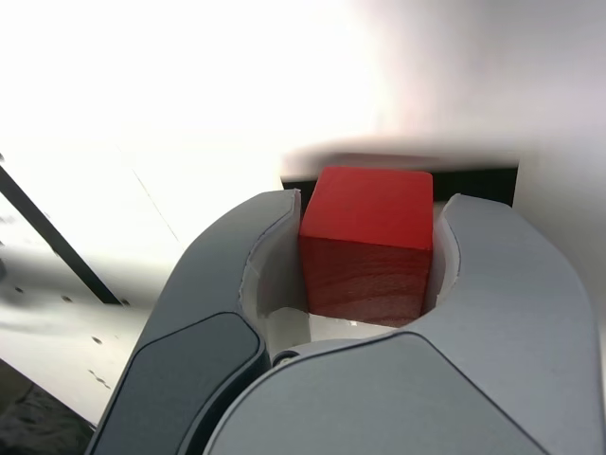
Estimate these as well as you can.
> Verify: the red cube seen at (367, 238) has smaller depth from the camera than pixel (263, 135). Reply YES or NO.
YES
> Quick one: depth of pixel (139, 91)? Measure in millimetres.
roughly 159 millimeters
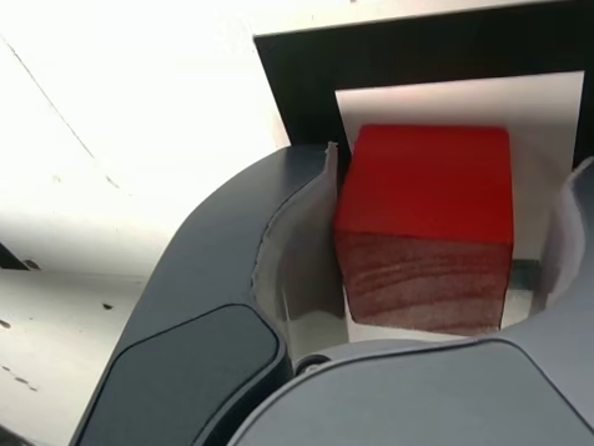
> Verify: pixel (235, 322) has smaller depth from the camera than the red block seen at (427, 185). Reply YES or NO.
YES
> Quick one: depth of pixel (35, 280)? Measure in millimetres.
roughly 272 millimeters
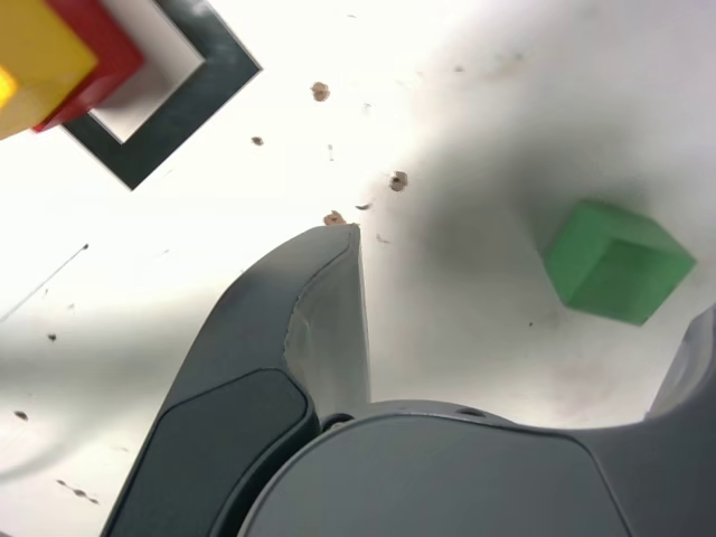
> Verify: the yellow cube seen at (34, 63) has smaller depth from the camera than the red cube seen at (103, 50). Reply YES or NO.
YES
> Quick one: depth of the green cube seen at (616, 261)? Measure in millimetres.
roughly 187 millimeters
